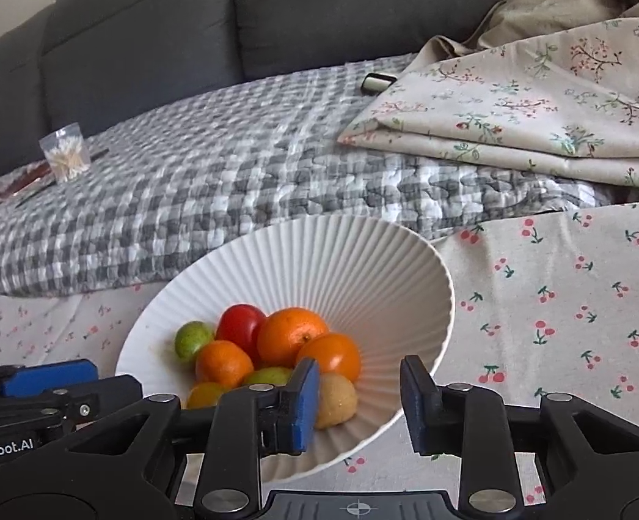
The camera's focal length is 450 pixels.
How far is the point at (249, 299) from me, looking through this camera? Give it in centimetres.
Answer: Maybe 32.8 centimetres.
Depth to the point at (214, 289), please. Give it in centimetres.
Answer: Approximately 33.3 centimetres.
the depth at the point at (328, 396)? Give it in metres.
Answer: 0.202 metres.
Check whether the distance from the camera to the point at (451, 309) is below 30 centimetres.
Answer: Yes
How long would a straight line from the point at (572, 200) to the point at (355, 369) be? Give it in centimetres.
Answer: About 19.8 centimetres, straight-line.
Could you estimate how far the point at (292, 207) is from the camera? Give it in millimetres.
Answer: Close to 375 millimetres.
